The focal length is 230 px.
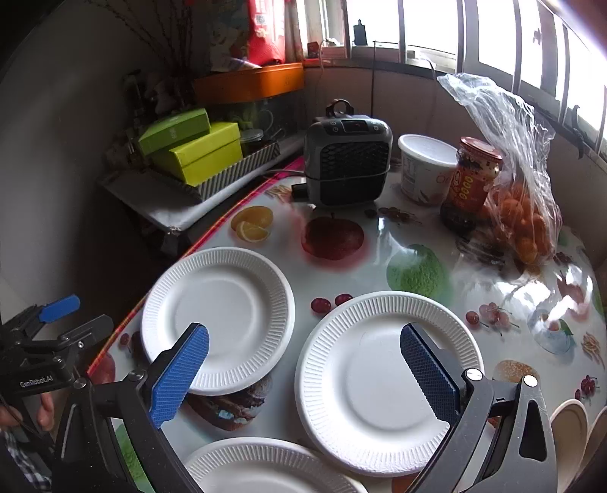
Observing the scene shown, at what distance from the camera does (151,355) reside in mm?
186

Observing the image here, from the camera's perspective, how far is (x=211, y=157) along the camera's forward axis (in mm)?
411

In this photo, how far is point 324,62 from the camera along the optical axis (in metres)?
0.455

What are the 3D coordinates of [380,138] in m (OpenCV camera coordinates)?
(0.096, -0.148, 0.252)

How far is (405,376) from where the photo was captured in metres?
0.174

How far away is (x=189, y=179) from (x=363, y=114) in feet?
1.474

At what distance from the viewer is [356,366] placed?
186 mm

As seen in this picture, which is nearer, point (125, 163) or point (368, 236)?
point (368, 236)

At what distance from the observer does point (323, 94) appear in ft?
1.693

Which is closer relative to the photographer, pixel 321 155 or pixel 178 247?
pixel 321 155

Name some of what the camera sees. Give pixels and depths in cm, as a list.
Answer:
- white tub [425,169]: 29.4 cm
- jar [470,182]: 23.6 cm
- grey heater [351,163]: 27.4 cm

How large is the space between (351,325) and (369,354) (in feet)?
0.107

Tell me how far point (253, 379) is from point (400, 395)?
0.130 meters

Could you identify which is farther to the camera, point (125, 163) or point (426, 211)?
point (125, 163)

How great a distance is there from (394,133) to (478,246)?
0.372m

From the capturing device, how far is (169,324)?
223 mm

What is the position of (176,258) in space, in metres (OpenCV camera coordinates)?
(-0.408, 0.001, 0.677)

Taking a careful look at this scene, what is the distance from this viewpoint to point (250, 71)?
38.0 centimetres
